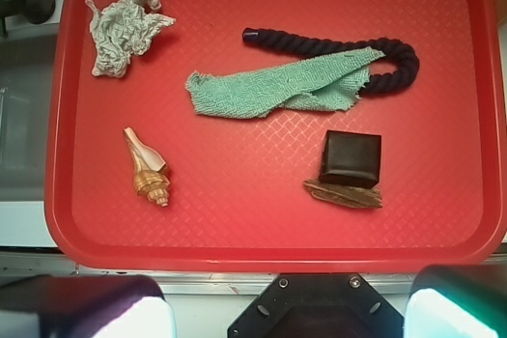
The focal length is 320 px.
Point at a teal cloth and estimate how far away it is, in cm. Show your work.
Position in the image: (283, 90)
Opposite edges: (192, 103), (369, 77)
Apparent span = √((369 − 192)² + (103 − 77)²) = 179 px
True span ≈ 17.4 cm
Distance = focal length × true span / apparent span = 320 × 17.4 / 179 = 31.1 cm
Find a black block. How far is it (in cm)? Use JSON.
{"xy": [352, 158], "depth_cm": 27.8}
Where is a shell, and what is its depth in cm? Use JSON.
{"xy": [147, 170], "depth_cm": 29.6}
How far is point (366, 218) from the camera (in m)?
0.308
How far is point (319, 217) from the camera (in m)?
0.308
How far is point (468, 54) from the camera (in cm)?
32.1
